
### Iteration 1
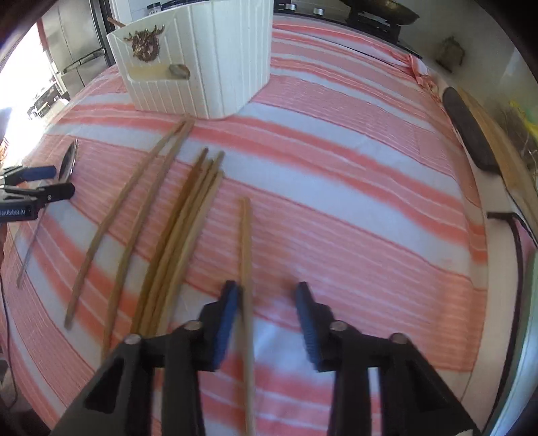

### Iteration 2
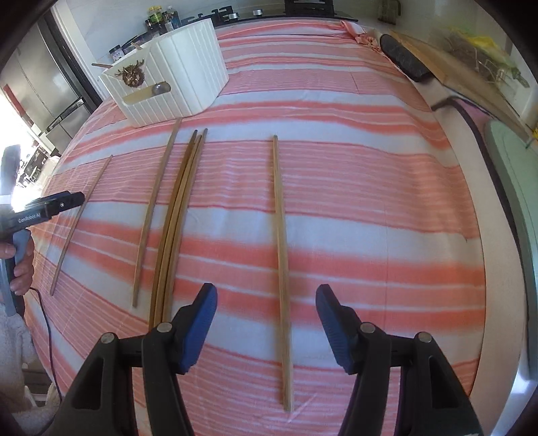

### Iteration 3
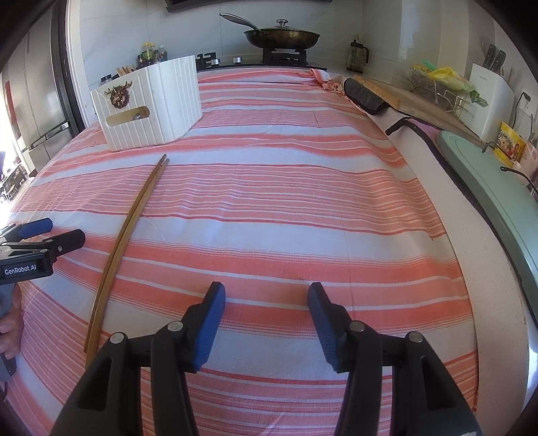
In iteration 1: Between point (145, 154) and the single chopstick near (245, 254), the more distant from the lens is point (145, 154).
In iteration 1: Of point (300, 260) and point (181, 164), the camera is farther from point (181, 164).
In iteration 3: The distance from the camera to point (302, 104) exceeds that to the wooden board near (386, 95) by 11.6 centimeters.
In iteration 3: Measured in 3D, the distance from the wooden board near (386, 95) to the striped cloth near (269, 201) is 27.2 centimeters.
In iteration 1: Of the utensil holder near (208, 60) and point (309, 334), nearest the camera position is point (309, 334).
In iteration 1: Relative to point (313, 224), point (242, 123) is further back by 3.7 centimeters.
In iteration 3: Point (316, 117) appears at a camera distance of 29.2 centimeters.
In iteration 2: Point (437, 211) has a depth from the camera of 13.1 centimeters.
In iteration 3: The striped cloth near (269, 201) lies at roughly 17.1 centimeters from the camera.
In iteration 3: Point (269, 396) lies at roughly 8.1 centimeters from the camera.
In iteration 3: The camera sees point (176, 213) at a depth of 16.5 centimeters.
